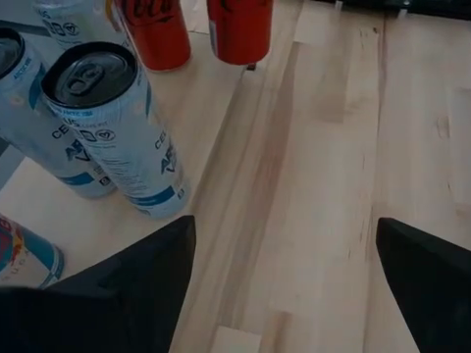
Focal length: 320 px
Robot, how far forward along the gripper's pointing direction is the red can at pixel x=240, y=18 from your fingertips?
244 mm
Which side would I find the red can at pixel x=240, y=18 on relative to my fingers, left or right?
left
